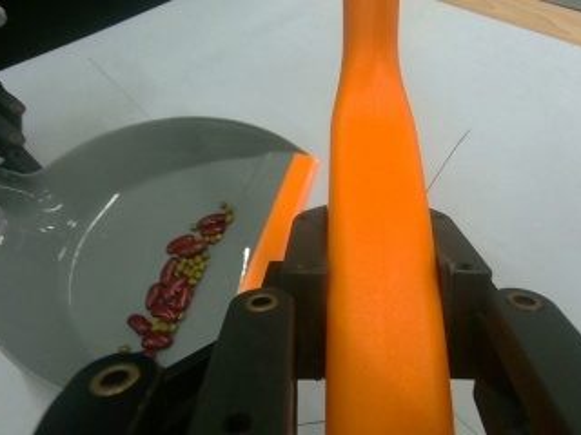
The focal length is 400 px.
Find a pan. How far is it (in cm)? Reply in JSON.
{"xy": [95, 212], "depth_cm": 26.1}
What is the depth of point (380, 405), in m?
0.068
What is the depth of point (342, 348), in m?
0.074
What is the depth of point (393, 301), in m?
0.077
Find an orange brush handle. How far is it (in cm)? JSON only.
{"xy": [389, 396], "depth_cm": 6.9}
